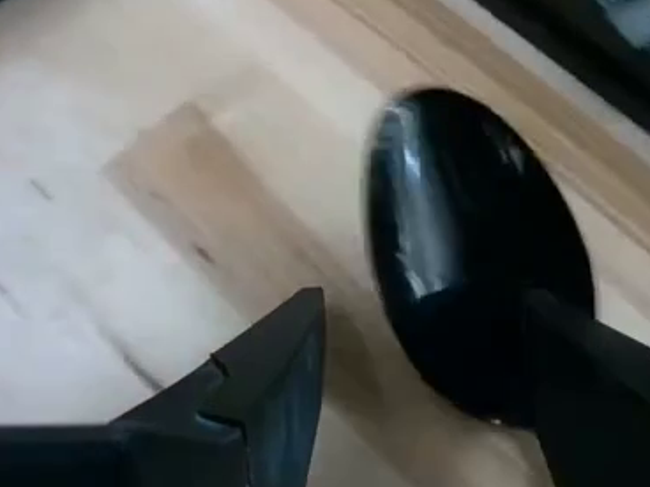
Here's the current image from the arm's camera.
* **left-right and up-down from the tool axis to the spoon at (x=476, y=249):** 0.01 meters right, 0.01 meters up
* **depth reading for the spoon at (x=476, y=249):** 0.12 meters
